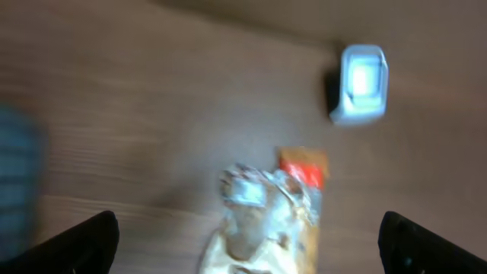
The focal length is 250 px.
<question>A tool is carried from the pouch @ (259, 221) straight over to the white scanner @ (361, 84). Does it head left or right in the picture?</question>
<answer>Right</answer>
<question>Should the camera swing left or right to carry the white scanner @ (361, 84) away from the centre of the view?</question>
<answer>Left</answer>
<question>Which way, left or right, would I slide the gripper in a photo edit to move it toward the pack @ (305, 164)?</question>
<answer>Right</answer>
